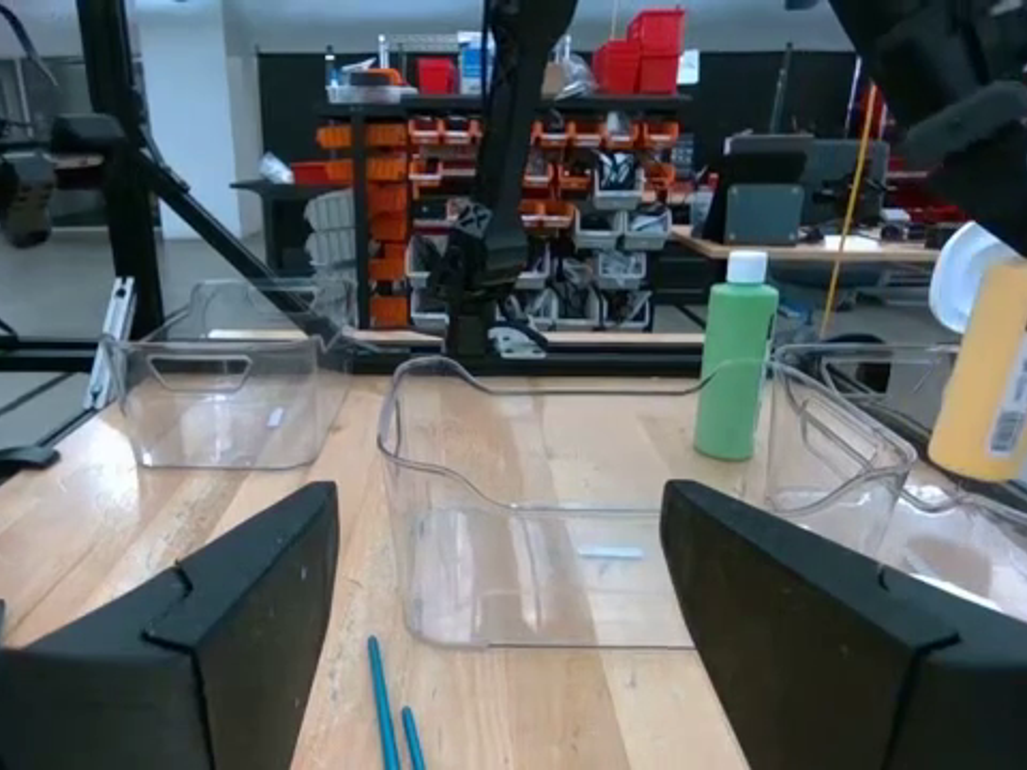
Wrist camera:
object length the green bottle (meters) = 0.166
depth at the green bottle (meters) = 0.518
